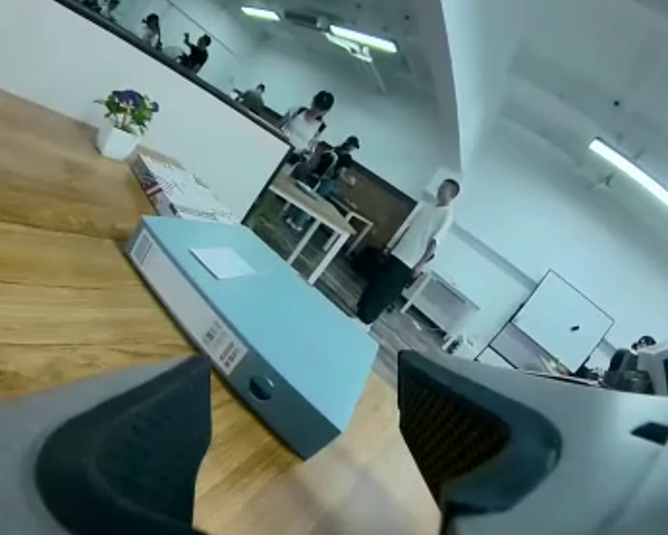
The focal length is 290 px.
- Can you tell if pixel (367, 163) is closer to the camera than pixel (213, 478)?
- no
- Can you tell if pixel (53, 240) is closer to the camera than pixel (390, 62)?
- yes
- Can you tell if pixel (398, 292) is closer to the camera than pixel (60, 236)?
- no
